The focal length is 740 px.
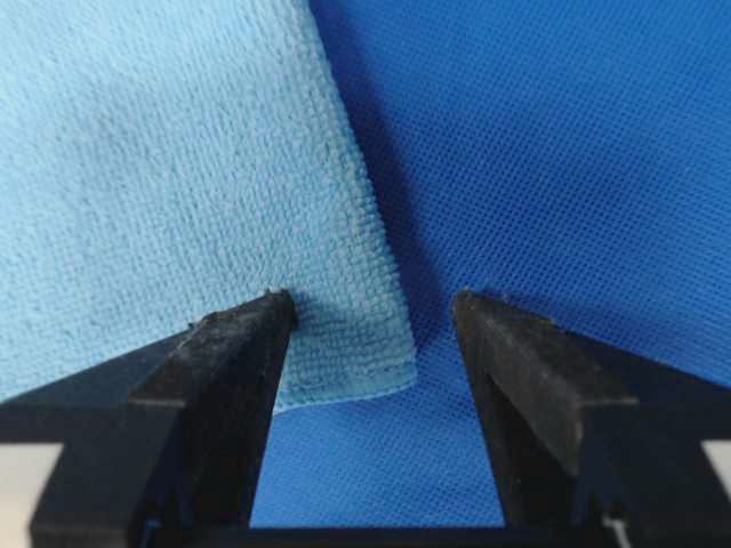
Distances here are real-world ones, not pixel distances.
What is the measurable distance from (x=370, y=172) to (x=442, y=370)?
0.161 ft

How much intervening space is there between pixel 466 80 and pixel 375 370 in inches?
2.68

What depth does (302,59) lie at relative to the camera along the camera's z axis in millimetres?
159

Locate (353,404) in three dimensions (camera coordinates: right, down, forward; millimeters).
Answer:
(-2, 29, 177)

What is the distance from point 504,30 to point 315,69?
43 mm

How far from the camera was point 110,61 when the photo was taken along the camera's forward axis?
167mm

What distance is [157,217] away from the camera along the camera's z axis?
169 mm

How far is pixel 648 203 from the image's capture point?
0.537 ft

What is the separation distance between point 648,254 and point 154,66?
0.386 feet

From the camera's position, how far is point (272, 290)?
17.2 cm

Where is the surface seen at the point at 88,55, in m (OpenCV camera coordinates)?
(-0.062, -0.052, 0.168)

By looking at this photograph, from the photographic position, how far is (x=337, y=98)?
0.523ft

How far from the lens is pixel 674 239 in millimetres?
164

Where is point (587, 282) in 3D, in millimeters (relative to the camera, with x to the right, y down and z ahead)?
(51, 0, 166)

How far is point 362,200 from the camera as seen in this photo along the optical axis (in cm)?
15.9

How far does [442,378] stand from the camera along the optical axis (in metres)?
0.175

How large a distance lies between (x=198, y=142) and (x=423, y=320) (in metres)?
0.065

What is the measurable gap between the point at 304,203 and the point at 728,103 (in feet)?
0.309
